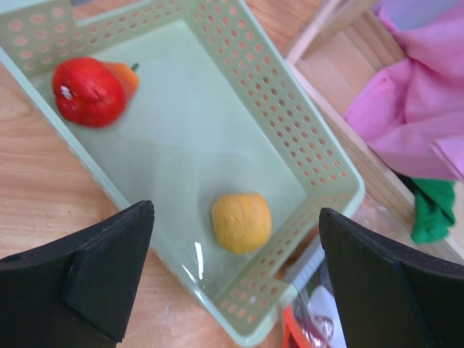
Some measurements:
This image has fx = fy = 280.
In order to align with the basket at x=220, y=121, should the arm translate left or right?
Left for the basket at x=220, y=121.

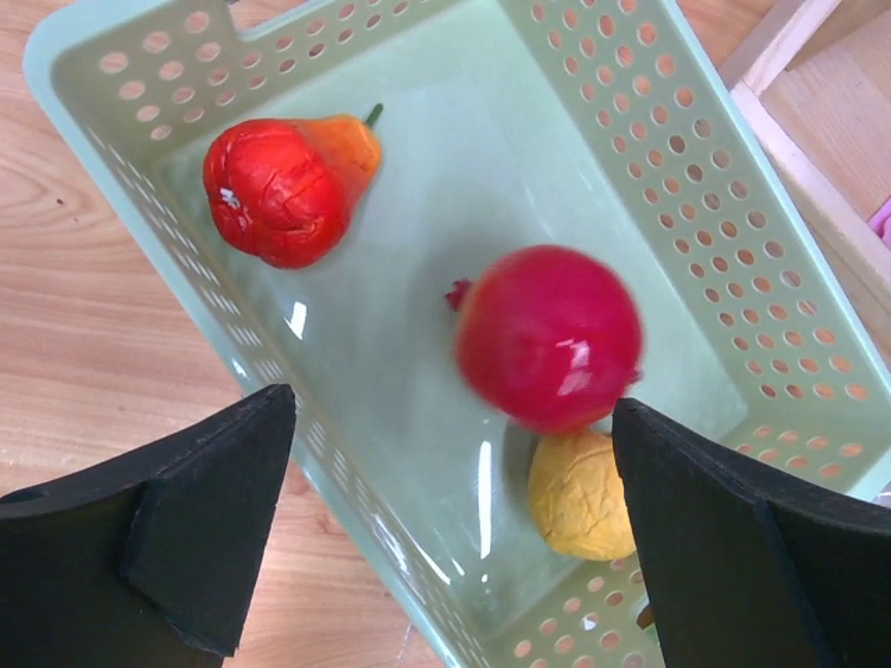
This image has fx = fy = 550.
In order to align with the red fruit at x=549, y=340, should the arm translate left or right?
Right for the red fruit at x=549, y=340.

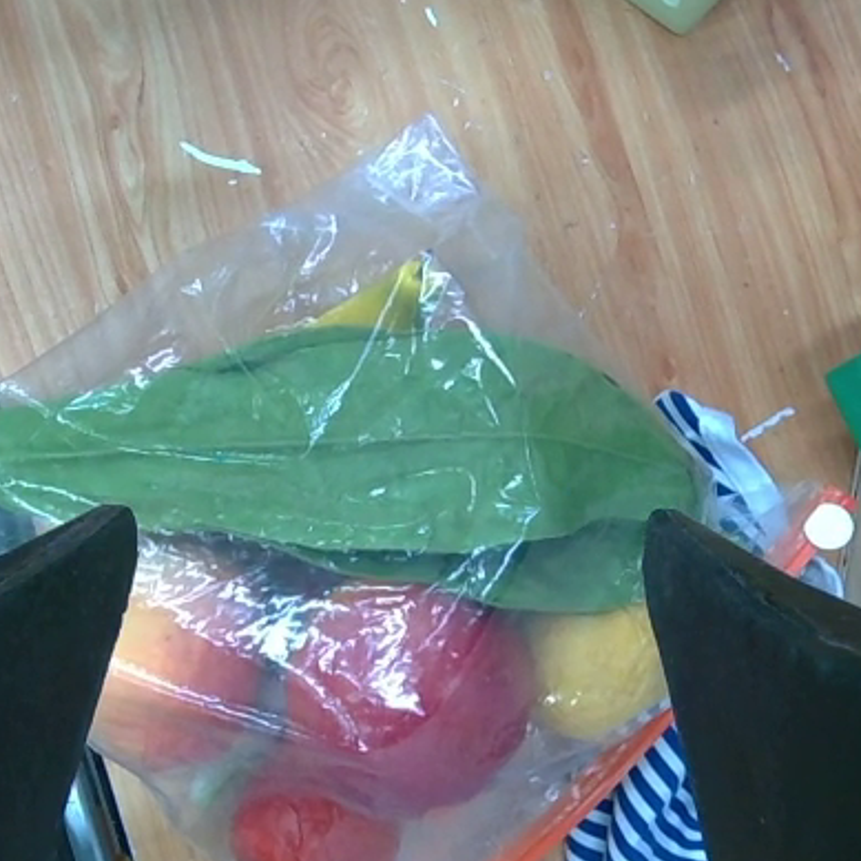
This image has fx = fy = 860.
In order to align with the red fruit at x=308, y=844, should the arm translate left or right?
Left for the red fruit at x=308, y=844.

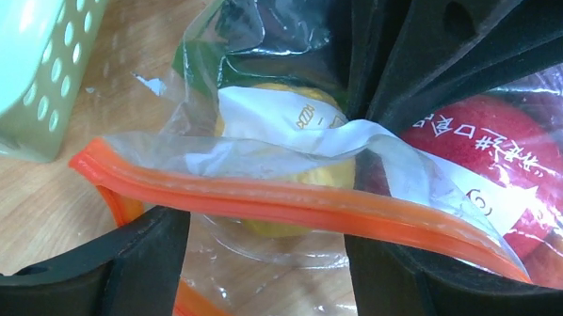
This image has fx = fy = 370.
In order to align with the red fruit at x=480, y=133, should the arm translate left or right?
Right for the red fruit at x=480, y=133.

